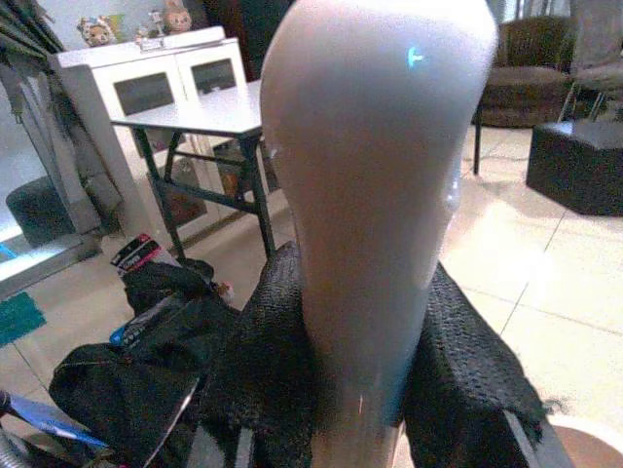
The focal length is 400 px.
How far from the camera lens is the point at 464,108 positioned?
6.4 centimetres

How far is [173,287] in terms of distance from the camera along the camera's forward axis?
1.074 metres

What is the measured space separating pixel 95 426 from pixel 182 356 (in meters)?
0.200

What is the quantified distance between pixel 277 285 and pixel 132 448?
2.432 feet

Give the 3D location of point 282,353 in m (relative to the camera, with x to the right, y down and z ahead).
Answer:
(-0.005, 0.018, 0.060)

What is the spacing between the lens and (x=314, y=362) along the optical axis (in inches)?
2.48

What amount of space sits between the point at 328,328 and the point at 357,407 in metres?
0.019

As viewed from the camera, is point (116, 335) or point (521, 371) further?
point (116, 335)

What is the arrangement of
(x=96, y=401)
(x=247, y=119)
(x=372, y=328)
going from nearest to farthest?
(x=372, y=328), (x=96, y=401), (x=247, y=119)

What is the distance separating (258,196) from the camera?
0.962m

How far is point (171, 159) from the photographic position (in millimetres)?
1259

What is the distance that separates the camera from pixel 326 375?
0.209 ft

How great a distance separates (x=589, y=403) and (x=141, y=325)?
3.458 feet

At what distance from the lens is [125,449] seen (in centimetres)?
65.8

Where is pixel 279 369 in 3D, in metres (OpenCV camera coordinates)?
(-0.005, 0.019, 0.058)

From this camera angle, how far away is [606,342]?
1024mm

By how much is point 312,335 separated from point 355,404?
0.016m

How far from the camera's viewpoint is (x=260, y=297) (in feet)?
0.227

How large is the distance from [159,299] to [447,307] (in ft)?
3.574

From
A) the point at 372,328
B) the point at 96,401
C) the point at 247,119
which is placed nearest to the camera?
the point at 372,328

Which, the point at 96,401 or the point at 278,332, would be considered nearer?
the point at 278,332

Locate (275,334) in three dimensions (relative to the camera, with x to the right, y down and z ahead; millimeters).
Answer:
(-6, 15, 62)
